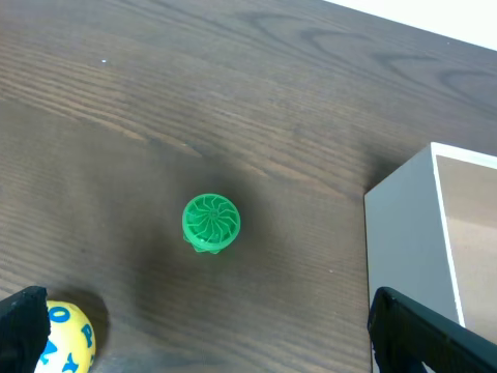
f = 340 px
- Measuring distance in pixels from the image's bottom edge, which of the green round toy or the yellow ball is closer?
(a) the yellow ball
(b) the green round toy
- (a)
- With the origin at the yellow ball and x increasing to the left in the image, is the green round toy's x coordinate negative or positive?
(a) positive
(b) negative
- (b)
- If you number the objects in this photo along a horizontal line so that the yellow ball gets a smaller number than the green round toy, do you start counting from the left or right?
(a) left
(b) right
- (a)
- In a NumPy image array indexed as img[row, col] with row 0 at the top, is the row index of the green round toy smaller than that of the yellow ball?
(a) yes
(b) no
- (a)
